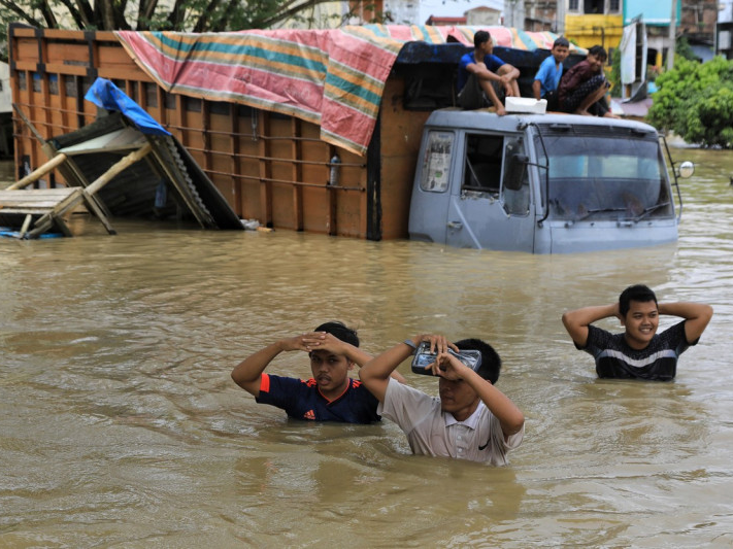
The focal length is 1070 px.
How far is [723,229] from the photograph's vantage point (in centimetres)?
1380

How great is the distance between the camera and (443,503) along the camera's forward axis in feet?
15.1

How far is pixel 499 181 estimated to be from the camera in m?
11.5

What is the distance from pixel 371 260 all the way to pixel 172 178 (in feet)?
11.5

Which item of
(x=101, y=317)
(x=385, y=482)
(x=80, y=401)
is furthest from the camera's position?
(x=101, y=317)

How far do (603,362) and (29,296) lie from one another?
5420 mm

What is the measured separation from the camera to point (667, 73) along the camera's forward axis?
33.0 metres

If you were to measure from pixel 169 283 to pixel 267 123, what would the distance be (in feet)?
12.8

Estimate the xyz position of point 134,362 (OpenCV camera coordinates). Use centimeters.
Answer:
(-159, 60, 732)

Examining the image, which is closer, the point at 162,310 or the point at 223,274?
the point at 162,310

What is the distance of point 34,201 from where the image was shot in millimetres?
13622

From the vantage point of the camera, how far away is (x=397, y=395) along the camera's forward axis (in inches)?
193

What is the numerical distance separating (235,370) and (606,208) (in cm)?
684

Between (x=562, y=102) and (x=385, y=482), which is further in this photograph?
(x=562, y=102)

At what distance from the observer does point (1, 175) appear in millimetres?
23142

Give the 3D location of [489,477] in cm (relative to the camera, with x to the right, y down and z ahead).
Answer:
(56, 92, 486)

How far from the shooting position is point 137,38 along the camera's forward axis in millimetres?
14896

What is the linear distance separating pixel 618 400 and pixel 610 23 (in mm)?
43064

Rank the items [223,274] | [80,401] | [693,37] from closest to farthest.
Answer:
[80,401], [223,274], [693,37]

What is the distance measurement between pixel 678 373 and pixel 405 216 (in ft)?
20.3

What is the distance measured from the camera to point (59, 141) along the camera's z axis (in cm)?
1424

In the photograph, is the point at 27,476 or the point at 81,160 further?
the point at 81,160

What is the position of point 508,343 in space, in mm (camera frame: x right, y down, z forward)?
(1046, 508, 7885)
